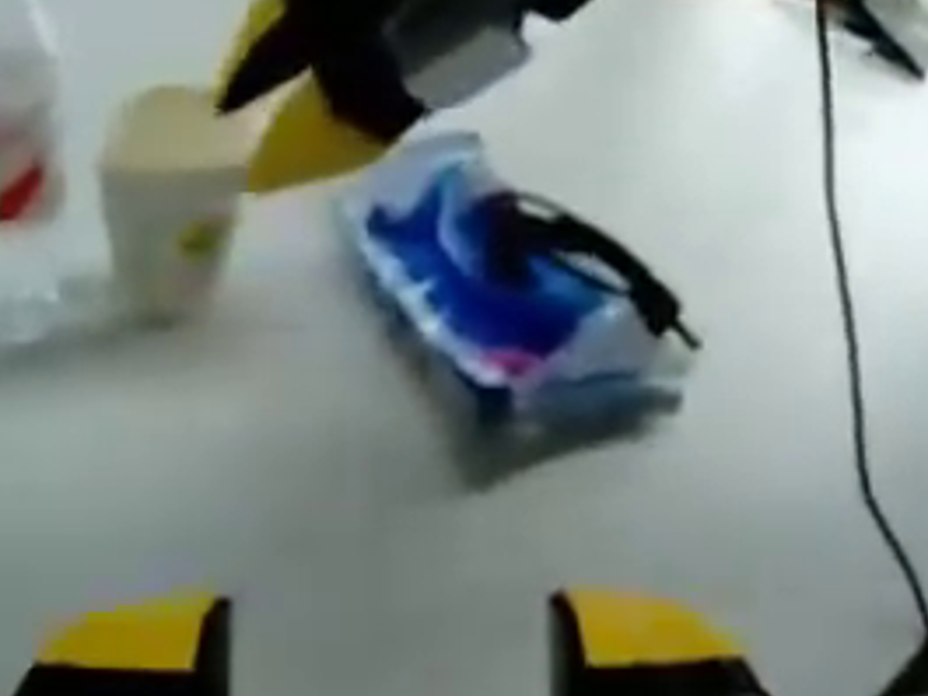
Starting above the cream paper cup, does the gripper need to move left in the image to reach the blue packet @ 495,278?
A: yes B: no
Answer: B
On which side should I place a label so it stays clear of the cream paper cup, left or right?
A: right B: left
Answer: A
